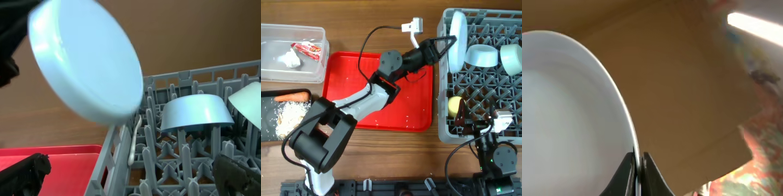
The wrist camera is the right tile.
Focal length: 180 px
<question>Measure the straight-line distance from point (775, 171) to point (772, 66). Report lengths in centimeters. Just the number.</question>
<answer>120.9</answer>
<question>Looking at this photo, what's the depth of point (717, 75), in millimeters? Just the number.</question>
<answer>711</answer>
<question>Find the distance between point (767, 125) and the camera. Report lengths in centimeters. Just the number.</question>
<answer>212.7</answer>
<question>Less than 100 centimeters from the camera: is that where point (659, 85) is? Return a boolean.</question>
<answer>true</answer>
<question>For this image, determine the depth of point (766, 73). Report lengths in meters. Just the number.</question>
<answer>1.989</answer>
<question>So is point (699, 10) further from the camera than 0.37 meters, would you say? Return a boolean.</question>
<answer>true</answer>
